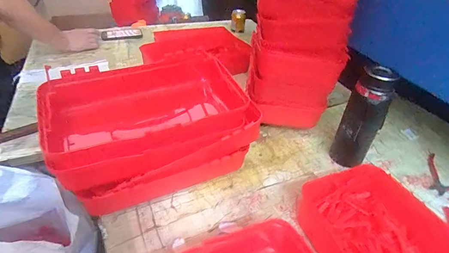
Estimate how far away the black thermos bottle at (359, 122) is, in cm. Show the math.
Edges: (383, 66), (345, 167)
Physical size ≈ 24.4 cm
Size in pixels = √((383 − 345)² + (167 − 66)²) = 108 px
Focal length ≈ 290 px
Depth = focal length × physical size ÷ size in pixels = 290 × 24.4 ÷ 108 = 65.5 cm
